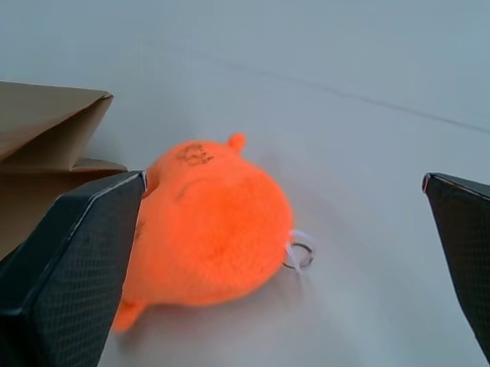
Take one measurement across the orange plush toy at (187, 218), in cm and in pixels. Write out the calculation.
Real size: about 7.2 cm
Opposite edges: (168, 151), (212, 304)
Size in the image = sqrt((212 - 168)^2 + (304 - 151)^2) = 159 px
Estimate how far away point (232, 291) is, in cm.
16.6
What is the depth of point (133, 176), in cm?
9.7
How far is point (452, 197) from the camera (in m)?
0.090
